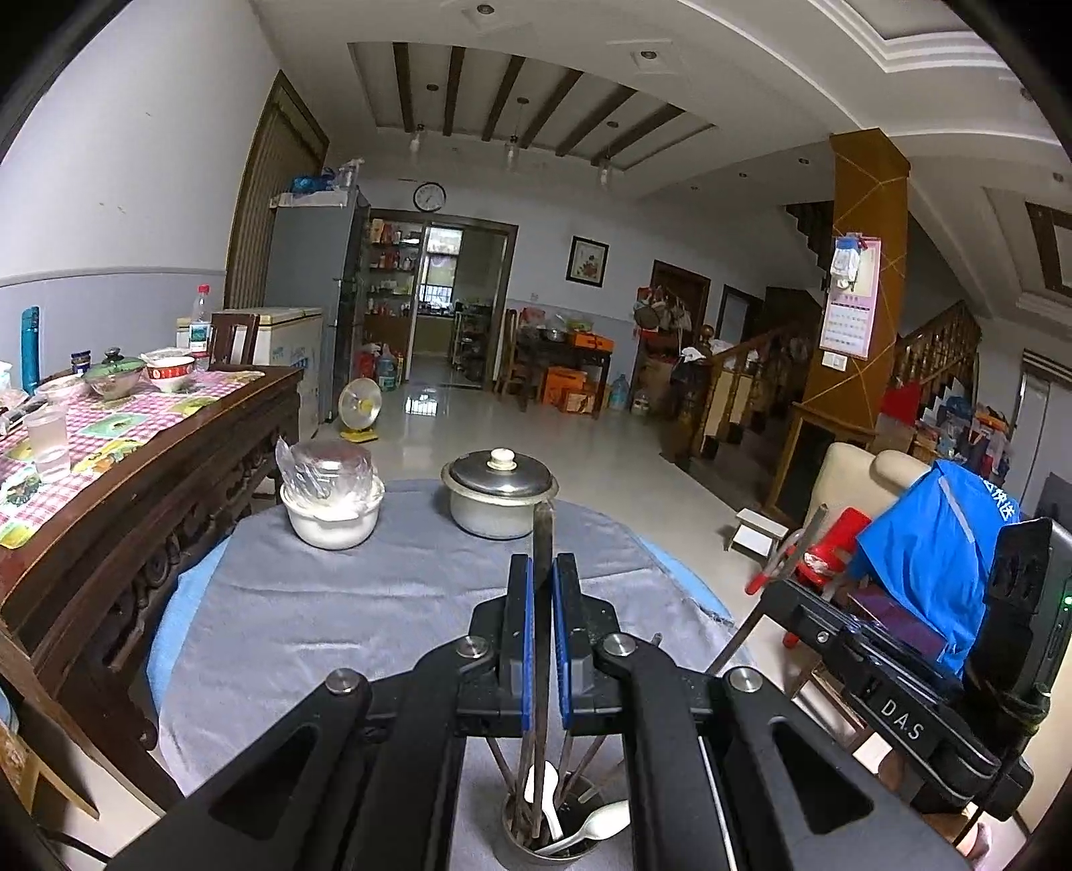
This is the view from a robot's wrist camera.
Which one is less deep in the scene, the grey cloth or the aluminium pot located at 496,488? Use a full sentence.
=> From the camera's viewpoint, the closer of the grey cloth and the aluminium pot located at 496,488 is the grey cloth.
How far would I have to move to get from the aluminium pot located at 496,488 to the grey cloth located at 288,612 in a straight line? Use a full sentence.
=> The actual distance between the aluminium pot located at 496,488 and the grey cloth located at 288,612 is close to 16.0 inches.
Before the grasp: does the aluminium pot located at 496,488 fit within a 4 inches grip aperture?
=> no
